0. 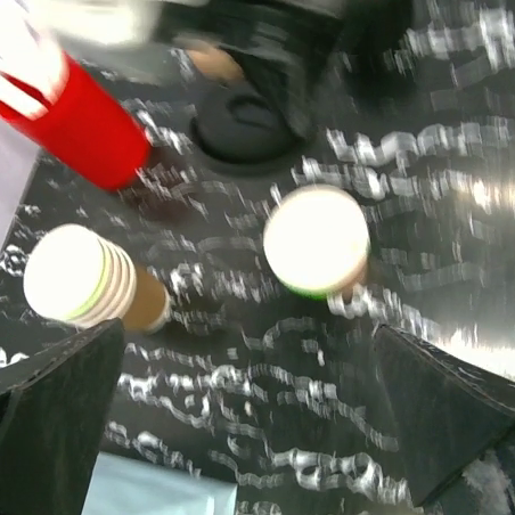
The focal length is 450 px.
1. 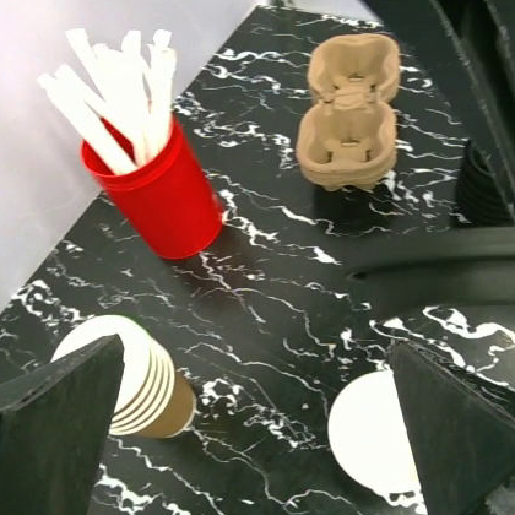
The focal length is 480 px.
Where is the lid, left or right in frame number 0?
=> left
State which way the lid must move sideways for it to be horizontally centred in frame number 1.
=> left
